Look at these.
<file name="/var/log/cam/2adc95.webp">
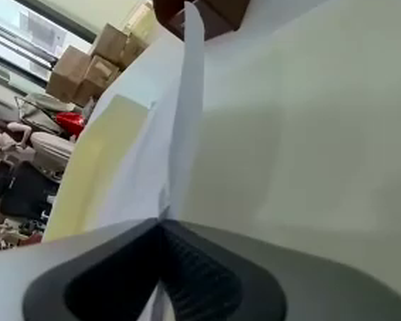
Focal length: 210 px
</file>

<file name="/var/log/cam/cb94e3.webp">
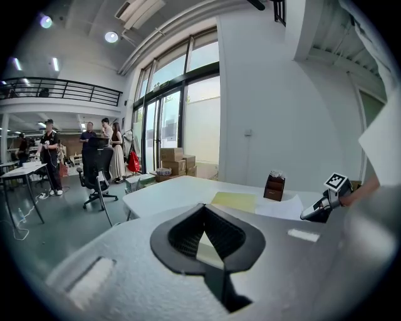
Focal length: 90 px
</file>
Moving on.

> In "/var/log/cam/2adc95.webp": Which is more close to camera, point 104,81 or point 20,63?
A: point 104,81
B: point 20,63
A: point 104,81
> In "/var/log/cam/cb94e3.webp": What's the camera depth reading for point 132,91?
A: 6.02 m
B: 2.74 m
B: 2.74 m
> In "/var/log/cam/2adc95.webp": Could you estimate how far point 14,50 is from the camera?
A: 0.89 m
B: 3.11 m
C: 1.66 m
C: 1.66 m
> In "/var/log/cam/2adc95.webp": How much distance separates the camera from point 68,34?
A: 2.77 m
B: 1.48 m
B: 1.48 m
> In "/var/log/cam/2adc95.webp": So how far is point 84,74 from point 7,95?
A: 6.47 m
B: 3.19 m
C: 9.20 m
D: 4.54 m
B: 3.19 m
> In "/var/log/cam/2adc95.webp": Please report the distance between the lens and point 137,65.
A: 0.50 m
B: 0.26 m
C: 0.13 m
A: 0.50 m
